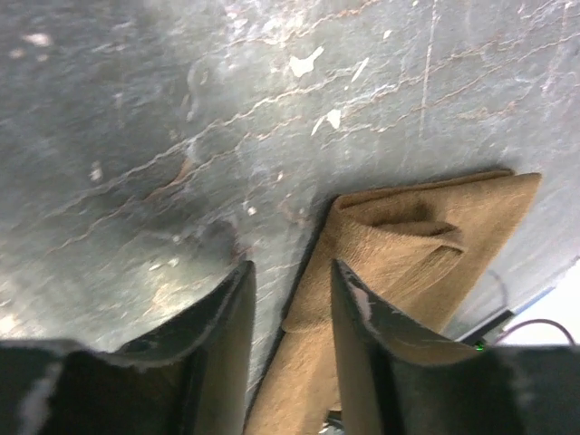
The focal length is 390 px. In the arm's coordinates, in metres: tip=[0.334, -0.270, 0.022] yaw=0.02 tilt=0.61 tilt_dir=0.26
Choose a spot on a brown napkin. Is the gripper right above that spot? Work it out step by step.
Brown napkin: pixel (419, 236)
Spot straight below the gripper: (273, 247)
Gap right in the picture ≈ 0.063 m
Gap up in the picture ≈ -0.011 m (as if seen from straight overhead; perspective puts the point's pixel above the landing spot)
Picture right, in the arm's axes = (cos(yaw), sin(yaw)) = (cos(0.02), sin(0.02)) = (1.000, 0.020)
Picture up, in the arm's axes = (-sin(yaw), cos(yaw)) = (-0.020, 1.000)
Move = gap right · picture right + gap up · picture up = 0.063 · (1.000, 0.020) + (-0.011) · (-0.020, 1.000) = (0.063, -0.010) m
Goal = tip + move = (0.334, -0.270) + (0.063, -0.010) = (0.397, -0.280) m
Distance to move = √(0.063² + (-0.010)²) = 0.064 m
Lined up (within 0.02 m)? 0.064 ≥ 0.02, so no
